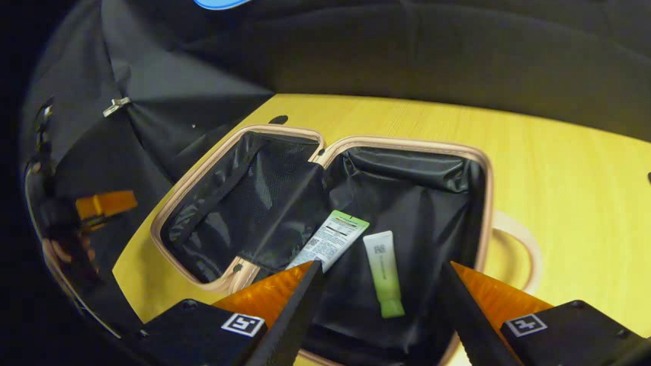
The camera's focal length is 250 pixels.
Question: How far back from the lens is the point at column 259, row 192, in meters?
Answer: It's 0.401 m away.

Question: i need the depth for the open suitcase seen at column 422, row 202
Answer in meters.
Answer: About 0.312 m from the camera.

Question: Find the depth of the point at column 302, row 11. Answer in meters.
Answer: 0.328 m, roughly.

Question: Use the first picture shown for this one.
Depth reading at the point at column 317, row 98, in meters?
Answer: Around 0.628 m.

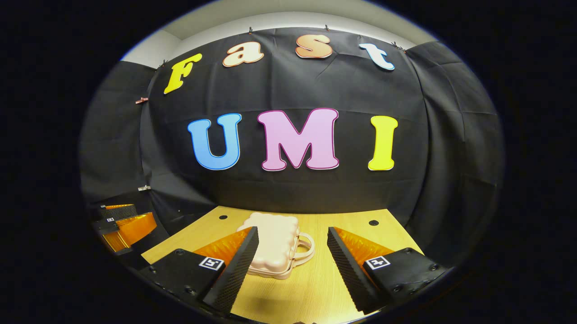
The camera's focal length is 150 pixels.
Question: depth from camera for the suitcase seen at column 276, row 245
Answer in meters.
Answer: Roughly 0.377 m.

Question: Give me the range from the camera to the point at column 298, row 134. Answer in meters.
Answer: 0.623 m, roughly.

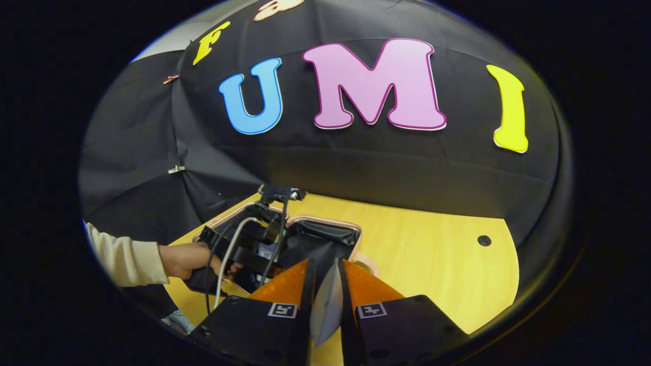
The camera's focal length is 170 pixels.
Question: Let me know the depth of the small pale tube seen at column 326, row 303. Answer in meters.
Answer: Around 0.074 m.

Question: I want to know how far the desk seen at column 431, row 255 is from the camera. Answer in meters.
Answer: Approximately 0.342 m.

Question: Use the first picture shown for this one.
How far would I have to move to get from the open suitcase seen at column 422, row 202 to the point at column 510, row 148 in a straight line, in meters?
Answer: 0.206 m

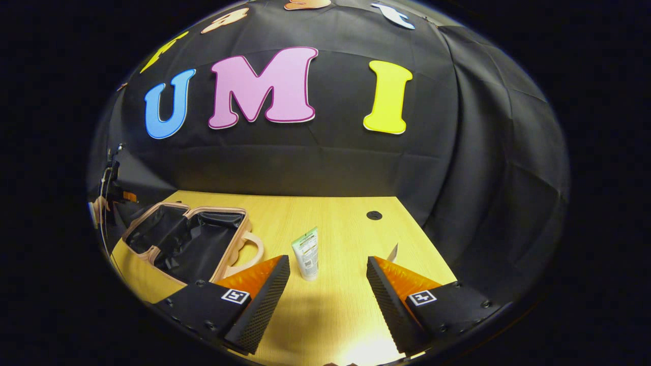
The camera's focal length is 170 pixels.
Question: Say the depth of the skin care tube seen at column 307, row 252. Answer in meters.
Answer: That's 0.250 m.

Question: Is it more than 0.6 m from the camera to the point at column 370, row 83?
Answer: nope

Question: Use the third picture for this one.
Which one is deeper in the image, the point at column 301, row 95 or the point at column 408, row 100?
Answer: The point at column 301, row 95 is more distant.

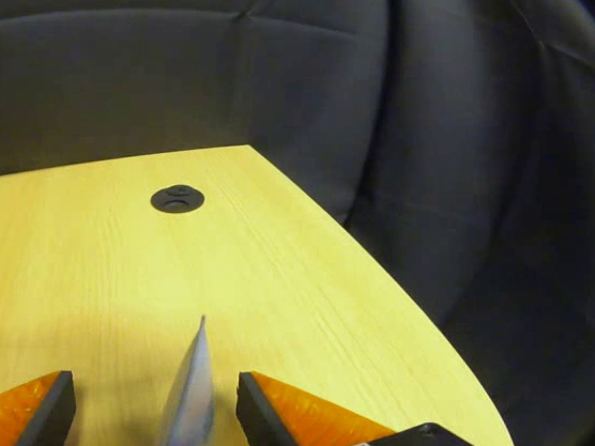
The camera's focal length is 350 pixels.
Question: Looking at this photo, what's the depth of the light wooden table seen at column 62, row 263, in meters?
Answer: It's about 0.223 m away.

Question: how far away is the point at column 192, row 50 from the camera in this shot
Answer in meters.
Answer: I'd say 0.362 m.

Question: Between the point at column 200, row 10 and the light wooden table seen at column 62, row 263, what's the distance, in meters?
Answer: approx 0.359 m

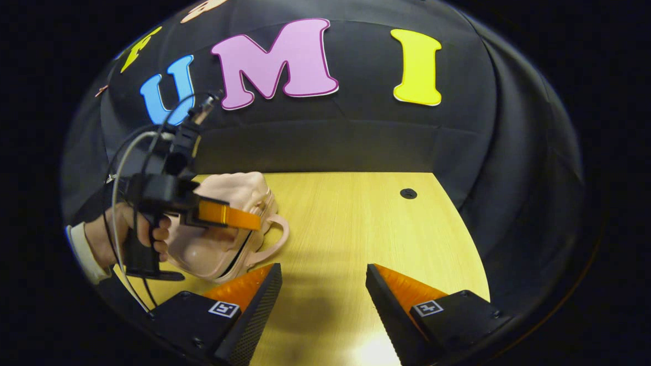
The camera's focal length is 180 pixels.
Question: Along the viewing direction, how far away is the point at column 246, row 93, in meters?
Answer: I'd estimate 0.429 m.

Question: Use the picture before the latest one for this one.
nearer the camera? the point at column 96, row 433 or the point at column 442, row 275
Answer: The point at column 96, row 433 is closer to the camera.

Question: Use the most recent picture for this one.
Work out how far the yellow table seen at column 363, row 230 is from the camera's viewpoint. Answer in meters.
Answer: It's about 0.415 m away.

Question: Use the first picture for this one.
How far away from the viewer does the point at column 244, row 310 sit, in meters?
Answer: I'd estimate 0.095 m.

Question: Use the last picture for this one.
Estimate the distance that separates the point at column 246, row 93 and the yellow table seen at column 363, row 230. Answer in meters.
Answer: My estimate is 0.546 m.

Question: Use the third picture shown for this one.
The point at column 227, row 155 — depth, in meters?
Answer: Roughly 0.733 m.

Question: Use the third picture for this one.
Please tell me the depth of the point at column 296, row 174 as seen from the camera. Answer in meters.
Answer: About 0.649 m.

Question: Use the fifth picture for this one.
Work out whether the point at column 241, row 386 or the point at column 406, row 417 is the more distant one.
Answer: I'd go with the point at column 406, row 417.

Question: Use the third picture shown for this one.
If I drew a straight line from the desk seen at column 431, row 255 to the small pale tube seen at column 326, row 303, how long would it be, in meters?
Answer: 0.415 m or so.

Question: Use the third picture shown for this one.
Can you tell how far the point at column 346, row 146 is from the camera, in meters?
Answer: Close to 0.486 m.

